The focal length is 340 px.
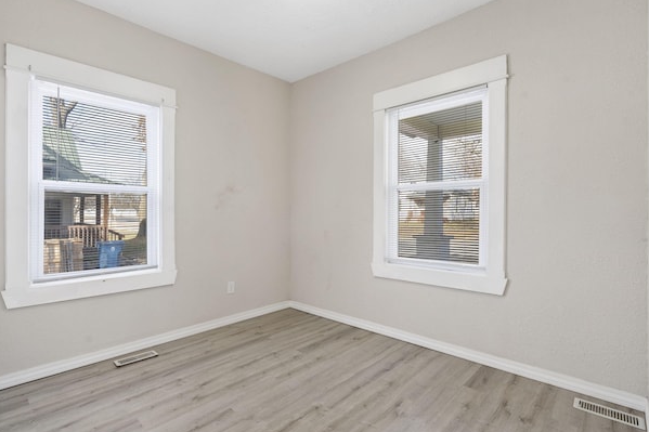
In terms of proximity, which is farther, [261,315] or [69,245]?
[261,315]

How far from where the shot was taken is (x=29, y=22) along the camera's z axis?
2358 millimetres

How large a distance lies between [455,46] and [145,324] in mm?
3543

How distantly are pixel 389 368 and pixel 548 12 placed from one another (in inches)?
110

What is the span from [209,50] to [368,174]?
78.9 inches

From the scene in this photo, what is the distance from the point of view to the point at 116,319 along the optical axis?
2785 millimetres

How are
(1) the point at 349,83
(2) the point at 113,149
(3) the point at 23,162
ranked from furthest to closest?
(1) the point at 349,83, (2) the point at 113,149, (3) the point at 23,162

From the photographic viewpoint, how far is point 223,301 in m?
3.53

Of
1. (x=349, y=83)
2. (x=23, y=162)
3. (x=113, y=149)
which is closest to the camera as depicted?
(x=23, y=162)

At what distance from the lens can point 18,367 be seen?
90.8 inches

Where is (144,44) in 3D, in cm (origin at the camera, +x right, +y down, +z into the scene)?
(-157, -149, 295)

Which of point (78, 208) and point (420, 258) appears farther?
point (420, 258)

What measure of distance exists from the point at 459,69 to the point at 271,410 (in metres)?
2.86

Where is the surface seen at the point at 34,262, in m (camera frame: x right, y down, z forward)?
(-2.12, 0.34, 2.44)

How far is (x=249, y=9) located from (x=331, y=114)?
136 centimetres

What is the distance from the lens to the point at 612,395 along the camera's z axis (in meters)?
2.18

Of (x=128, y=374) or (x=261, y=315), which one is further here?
(x=261, y=315)

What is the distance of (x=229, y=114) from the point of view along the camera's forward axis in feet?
11.7

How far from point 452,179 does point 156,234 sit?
2.68m

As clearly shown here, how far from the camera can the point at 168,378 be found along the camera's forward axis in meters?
2.39

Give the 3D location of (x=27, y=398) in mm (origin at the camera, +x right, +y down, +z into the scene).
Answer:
(-1877, 1157, 2113)

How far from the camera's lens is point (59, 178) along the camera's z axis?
254 centimetres

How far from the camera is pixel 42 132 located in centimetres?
246
